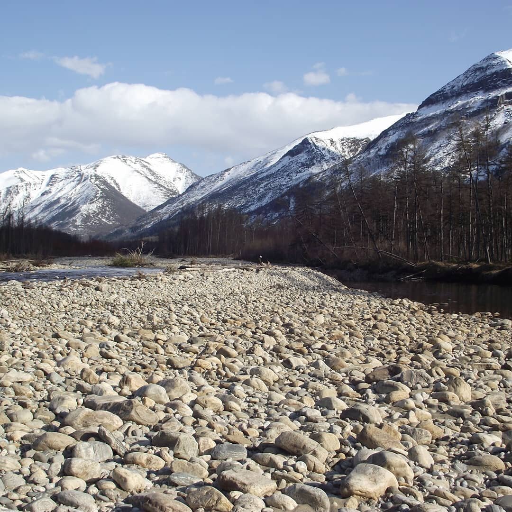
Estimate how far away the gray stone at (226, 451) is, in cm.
507.0
